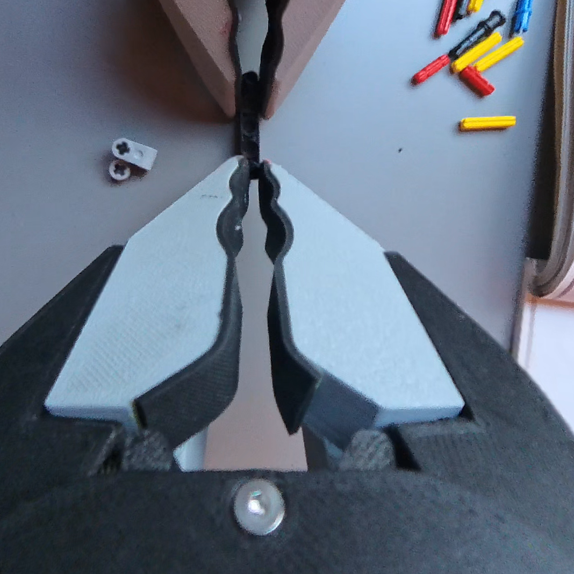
more distant: pixel x=423, y=427 or pixel x=200, y=34 = pixel x=200, y=34
pixel x=474, y=150 camera range (metres) = 0.181
pixel x=348, y=107 distance from pixel x=200, y=34 (metres) = 0.071
nearest to cam (pixel x=348, y=107|pixel x=415, y=461) = pixel x=415, y=461
distance camera to pixel x=295, y=115 (metres) = 0.162
camera-to-pixel x=127, y=519 distance (metres) = 0.053
